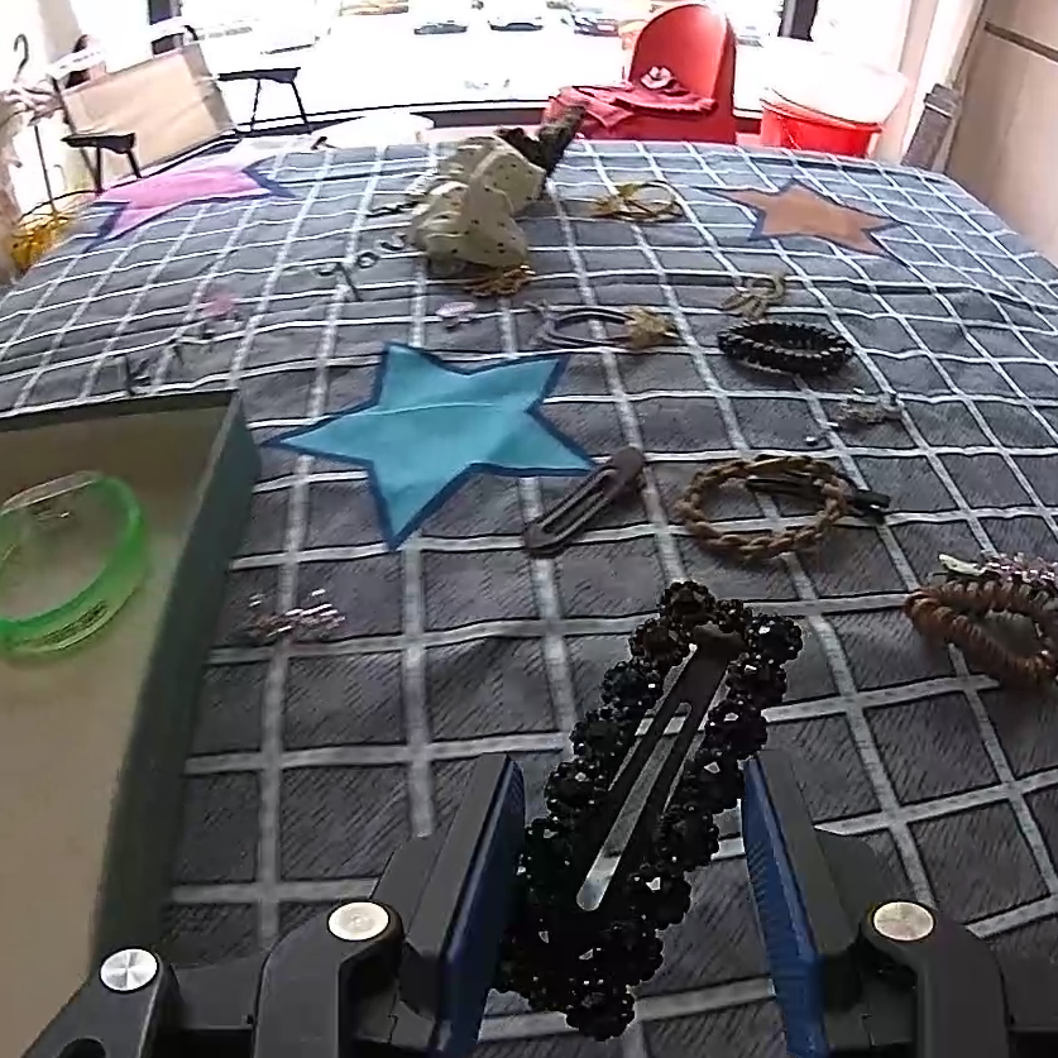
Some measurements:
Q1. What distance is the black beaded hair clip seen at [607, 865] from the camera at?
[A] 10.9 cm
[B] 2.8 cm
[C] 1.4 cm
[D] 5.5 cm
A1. [A]

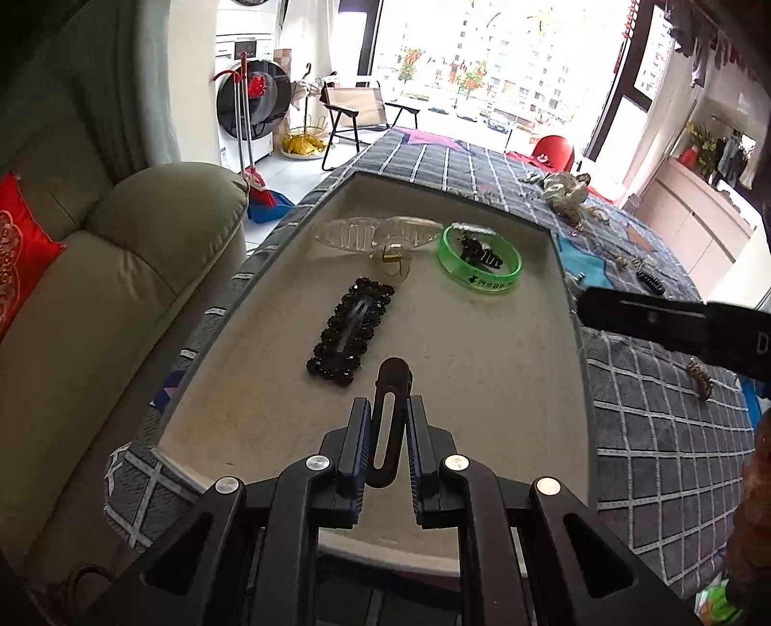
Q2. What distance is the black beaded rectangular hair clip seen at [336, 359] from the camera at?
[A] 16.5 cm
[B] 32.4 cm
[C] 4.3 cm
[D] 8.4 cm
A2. [A]

